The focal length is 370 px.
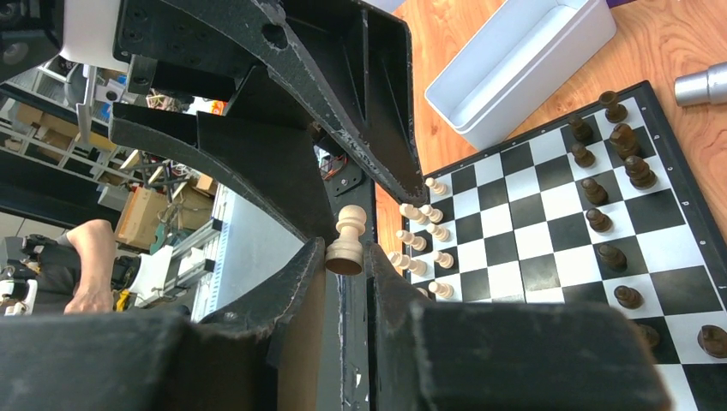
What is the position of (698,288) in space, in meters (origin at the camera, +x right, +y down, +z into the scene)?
(0.235, 0.059, 0.253)

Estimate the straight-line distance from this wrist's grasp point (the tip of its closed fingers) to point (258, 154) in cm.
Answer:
7.5

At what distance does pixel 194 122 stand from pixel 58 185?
194.31 inches

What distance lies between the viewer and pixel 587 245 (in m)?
0.313

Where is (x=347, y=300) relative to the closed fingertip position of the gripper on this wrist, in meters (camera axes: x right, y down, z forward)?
(-0.011, 0.120, 0.371)

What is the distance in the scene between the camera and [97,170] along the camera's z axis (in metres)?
4.148

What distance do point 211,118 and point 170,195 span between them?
11.523ft

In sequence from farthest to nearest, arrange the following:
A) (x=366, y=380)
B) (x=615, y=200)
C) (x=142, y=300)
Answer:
(x=142, y=300), (x=366, y=380), (x=615, y=200)

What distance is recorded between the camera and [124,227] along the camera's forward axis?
3269 mm

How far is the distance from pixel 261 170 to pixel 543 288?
0.886 feet

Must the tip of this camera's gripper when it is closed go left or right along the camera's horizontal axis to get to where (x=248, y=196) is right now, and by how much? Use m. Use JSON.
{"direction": "left", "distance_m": 0.050}

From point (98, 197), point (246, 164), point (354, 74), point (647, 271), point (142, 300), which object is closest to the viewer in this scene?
point (354, 74)

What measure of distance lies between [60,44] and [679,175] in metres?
0.393

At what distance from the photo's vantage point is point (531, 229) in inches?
13.89

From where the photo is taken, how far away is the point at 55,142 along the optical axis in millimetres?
4016

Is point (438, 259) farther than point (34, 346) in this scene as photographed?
Yes

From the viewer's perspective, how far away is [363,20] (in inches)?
5.71

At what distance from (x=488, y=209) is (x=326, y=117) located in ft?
0.992

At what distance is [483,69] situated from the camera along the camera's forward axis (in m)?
0.477

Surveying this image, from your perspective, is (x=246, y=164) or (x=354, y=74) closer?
(x=354, y=74)

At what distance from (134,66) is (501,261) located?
13.17 inches

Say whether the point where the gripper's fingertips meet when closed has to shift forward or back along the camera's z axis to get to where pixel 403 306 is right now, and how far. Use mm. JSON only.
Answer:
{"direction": "back", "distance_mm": 70}

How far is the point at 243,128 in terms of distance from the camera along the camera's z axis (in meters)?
0.191

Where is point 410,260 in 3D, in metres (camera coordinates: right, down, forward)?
(0.056, 0.064, 0.409)

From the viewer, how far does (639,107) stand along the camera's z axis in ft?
1.062

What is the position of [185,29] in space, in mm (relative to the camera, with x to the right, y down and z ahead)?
(-67, -67, 141)
